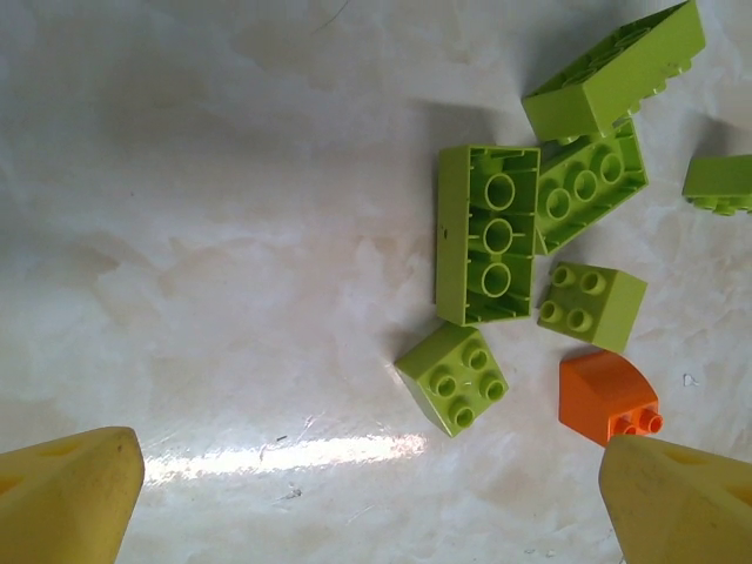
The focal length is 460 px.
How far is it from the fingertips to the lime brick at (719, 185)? 22.4 cm
